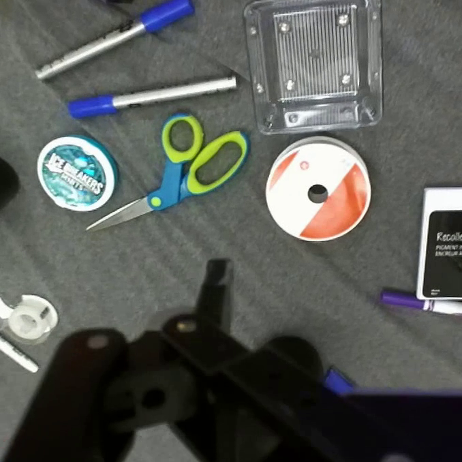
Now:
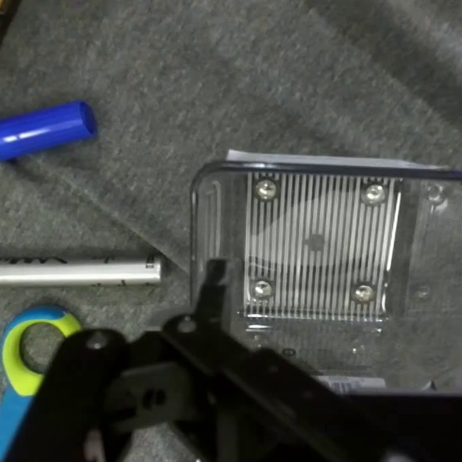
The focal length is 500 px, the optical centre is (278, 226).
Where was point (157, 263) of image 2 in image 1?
[233, 77]
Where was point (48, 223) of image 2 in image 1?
[176, 65]
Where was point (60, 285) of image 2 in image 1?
[186, 98]
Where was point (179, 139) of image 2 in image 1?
[236, 6]
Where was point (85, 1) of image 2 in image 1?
out of view
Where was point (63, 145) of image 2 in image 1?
[179, 19]
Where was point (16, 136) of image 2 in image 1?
[157, 17]
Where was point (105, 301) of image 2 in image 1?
[209, 106]
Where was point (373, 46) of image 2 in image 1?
out of view
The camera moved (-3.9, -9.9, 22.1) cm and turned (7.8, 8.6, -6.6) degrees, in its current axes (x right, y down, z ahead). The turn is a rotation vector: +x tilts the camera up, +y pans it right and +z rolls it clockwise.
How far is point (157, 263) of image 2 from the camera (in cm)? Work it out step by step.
Match in image 1: (233, 77)
Lens distortion: small
Without the rotation = (233, 77) rotated by (-7.8, -8.6, 6.6) degrees = (172, 138)
Shift in y = 138 - 263 = -125 px
Pixels from centre = 138 - 226 = -88 px
Depth = (focal length * move down - pixels from centre * move ahead) / shift = (500 * (-9.9) - (-88) * 22.1) / (-125) = (-4950 - (-1944.8)) / (-125) = -3005.2 / (-125) = 24.0 cm
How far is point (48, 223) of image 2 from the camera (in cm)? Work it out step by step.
Match in image 1: (176, 65)
Lens distortion: small
Without the rotation = (176, 65) rotated by (-7.8, -8.6, 6.6) degrees = (116, 118)
Shift in y = 118 - 223 = -105 px
Pixels from centre = 118 - 226 = -108 px
Depth = (focal length * move down - pixels from centre * move ahead) / shift = (500 * (-9.9) - (-108) * 22.1) / (-105) = (-4950 - (-2386.8)) / (-105) = -2563.2 / (-105) = 24.4 cm
